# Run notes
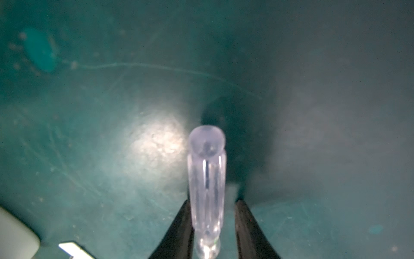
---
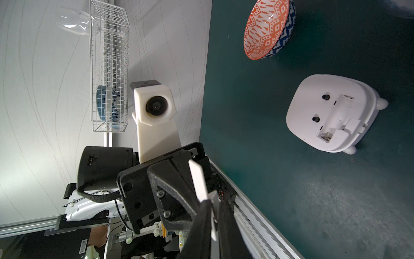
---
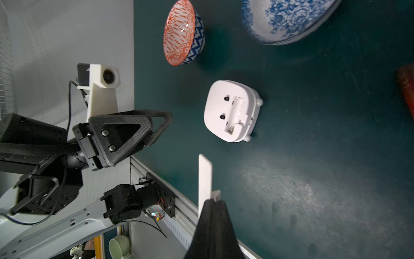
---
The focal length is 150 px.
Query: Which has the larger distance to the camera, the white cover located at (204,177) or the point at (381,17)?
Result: The point at (381,17).
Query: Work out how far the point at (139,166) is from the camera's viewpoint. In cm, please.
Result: 61.2 centimeters.
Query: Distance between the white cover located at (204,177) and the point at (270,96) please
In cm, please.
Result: 17.8 centimeters.
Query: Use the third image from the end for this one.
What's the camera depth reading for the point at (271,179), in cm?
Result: 8.8 centimeters.
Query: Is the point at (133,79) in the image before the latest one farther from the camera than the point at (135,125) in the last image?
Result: Yes.
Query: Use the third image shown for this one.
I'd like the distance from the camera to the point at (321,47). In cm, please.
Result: 18.6 centimeters.
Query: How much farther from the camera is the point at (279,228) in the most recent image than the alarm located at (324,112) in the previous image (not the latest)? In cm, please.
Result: 3.2 centimeters.
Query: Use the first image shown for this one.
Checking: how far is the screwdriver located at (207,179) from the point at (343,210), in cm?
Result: 9.6 centimeters.
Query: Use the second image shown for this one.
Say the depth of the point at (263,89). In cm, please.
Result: 34.2 centimeters.
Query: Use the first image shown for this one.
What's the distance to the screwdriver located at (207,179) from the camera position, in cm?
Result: 8.3 centimeters.
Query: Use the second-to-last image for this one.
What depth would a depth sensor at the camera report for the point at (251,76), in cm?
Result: 38.4 centimeters.
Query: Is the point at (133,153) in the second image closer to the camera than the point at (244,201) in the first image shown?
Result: No.
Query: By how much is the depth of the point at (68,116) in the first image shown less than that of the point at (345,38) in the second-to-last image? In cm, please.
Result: 13.4 centimeters.
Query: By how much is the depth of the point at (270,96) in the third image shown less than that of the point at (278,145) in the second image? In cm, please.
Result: 6.5 centimeters.
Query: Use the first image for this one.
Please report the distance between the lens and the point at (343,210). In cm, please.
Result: 9.8 centimeters.
